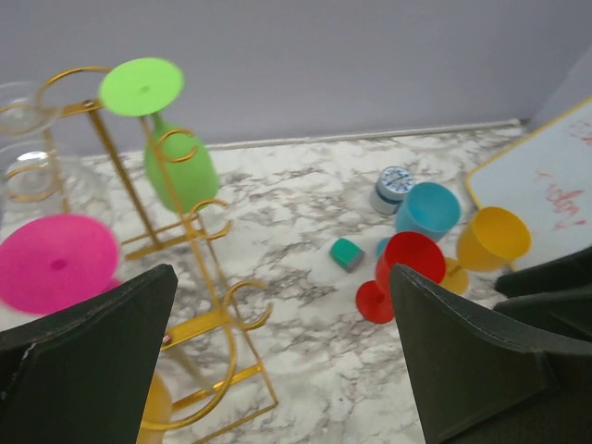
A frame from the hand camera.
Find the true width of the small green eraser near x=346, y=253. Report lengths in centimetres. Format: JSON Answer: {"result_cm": 5}
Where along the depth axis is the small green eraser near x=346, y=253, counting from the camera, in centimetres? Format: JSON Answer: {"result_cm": 63}
